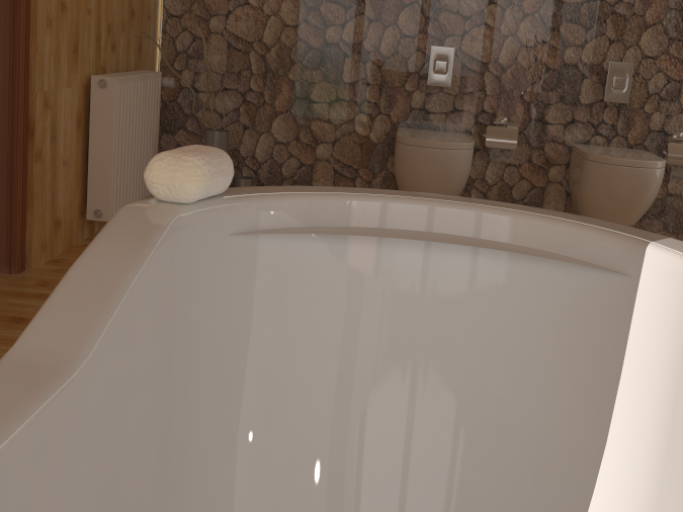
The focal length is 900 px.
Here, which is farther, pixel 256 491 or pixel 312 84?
pixel 312 84

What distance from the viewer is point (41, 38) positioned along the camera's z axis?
3147 millimetres

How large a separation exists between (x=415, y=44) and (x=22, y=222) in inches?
85.1

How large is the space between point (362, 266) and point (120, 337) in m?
0.54

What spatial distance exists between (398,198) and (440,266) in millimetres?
133

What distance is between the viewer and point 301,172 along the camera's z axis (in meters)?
4.65

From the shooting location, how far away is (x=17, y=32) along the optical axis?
304 cm

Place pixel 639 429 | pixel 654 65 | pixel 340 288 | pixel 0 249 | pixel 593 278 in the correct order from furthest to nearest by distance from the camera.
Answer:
1. pixel 654 65
2. pixel 0 249
3. pixel 340 288
4. pixel 593 278
5. pixel 639 429

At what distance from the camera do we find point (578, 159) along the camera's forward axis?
169 inches

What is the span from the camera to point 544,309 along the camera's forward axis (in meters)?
1.43

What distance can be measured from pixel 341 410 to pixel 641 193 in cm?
297

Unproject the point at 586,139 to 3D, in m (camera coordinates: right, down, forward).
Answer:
(1.23, -0.59, 4.49)

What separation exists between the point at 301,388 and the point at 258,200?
32cm

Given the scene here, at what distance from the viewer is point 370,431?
59.2 inches

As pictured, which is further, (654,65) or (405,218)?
(654,65)

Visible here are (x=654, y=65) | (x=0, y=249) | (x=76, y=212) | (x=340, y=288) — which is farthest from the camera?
(x=654, y=65)

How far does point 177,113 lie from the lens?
4630 mm

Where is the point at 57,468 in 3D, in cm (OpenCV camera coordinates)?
(-27, 20, 87)

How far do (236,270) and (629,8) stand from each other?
11.7 ft

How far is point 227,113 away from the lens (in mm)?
4607

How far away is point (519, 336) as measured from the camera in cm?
146

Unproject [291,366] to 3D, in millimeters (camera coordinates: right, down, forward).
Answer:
(-80, 179, 1466)

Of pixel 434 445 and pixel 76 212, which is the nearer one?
pixel 434 445
